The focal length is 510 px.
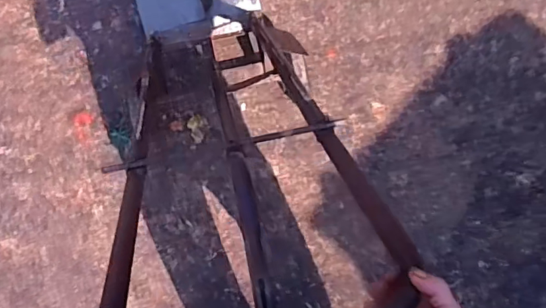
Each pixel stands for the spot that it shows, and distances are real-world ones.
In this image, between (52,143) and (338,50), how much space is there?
1.001 m

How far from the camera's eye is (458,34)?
175.1 cm

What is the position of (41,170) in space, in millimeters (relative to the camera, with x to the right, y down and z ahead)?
(-734, 51, 1571)

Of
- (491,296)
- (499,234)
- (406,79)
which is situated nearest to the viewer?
(491,296)

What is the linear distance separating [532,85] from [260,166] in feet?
3.111

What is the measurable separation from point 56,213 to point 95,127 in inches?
12.11

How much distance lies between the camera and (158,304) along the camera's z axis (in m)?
1.417

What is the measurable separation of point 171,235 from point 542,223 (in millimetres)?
1101

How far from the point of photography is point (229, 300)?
1.435m

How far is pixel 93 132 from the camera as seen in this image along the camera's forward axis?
1.638 m

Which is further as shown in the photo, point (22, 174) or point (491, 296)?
point (22, 174)

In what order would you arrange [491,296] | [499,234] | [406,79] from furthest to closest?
[406,79] → [499,234] → [491,296]

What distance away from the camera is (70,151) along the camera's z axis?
1.604m

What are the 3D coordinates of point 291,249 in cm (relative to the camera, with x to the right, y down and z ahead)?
(5.3, 27.9, 148.5)

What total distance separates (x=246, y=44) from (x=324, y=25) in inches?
11.21

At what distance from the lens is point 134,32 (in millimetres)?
1797

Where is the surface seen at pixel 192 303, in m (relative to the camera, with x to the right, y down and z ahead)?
(-0.232, 0.426, 1.432)

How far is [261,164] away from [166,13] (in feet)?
1.829

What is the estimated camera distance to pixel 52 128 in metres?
1.637

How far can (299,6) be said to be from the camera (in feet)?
5.975

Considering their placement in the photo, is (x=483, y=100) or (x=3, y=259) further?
(x=483, y=100)

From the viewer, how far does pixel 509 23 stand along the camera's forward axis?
5.978ft

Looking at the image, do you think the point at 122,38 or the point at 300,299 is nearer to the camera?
the point at 300,299
